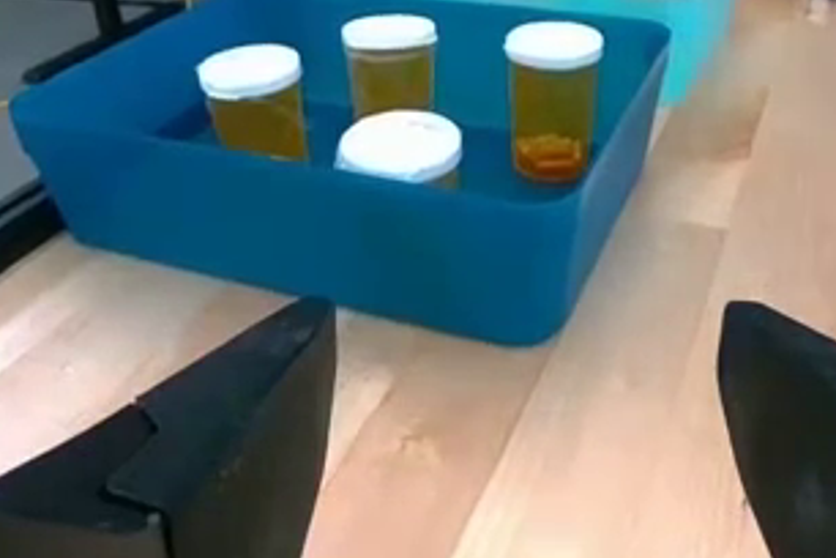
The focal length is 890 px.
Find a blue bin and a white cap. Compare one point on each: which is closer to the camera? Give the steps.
Blue bin: pixel (465, 261), depth ≈ 31.0 cm
White cap: pixel (247, 72), depth ≈ 39.2 cm
Compare the depths: 31.0 < 39.2
Answer: blue bin
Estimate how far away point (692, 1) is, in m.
0.469
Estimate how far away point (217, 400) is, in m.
0.077
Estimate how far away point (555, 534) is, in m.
0.258
